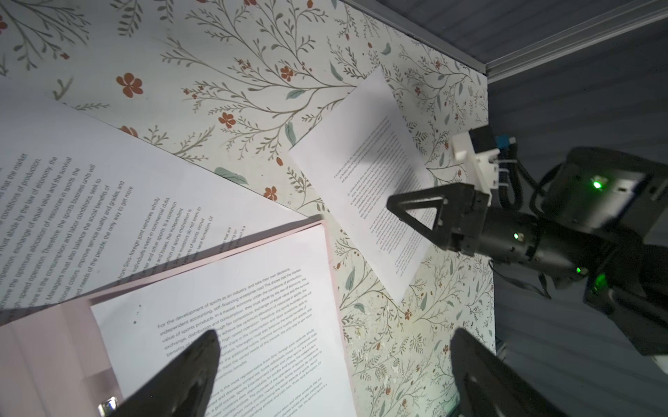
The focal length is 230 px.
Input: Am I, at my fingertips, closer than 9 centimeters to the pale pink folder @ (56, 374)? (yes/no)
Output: no
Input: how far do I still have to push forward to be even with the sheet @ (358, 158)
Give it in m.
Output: about 0.272 meters
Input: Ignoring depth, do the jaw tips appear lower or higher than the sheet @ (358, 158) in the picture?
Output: lower
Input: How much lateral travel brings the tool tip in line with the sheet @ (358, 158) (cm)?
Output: right by 3.9 centimeters
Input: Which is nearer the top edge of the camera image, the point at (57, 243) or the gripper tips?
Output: the point at (57, 243)
